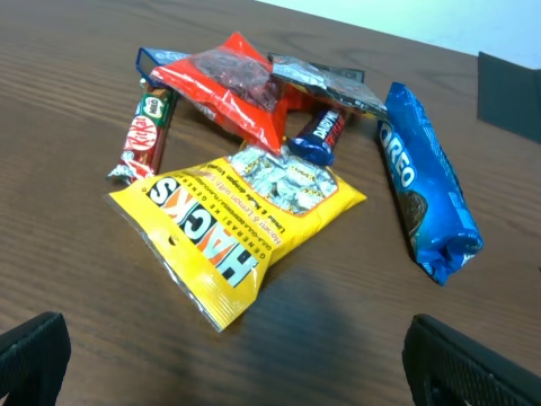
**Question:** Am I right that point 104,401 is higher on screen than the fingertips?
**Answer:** No

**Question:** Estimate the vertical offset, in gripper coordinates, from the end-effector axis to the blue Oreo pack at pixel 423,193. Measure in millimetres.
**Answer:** Down by 40mm

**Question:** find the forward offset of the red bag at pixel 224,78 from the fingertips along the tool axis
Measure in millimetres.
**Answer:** 233mm

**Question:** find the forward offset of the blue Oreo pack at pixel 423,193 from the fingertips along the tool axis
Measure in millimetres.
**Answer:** 176mm

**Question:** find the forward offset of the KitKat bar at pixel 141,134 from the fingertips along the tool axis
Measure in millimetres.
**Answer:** 209mm

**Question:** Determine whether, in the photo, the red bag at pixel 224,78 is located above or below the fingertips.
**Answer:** Above

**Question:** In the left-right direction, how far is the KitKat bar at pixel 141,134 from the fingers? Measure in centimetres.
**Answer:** Left by 7.2cm

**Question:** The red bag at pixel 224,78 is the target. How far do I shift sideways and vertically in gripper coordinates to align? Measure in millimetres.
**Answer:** Left by 7mm; up by 34mm

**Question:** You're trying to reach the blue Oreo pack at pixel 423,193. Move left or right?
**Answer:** Right

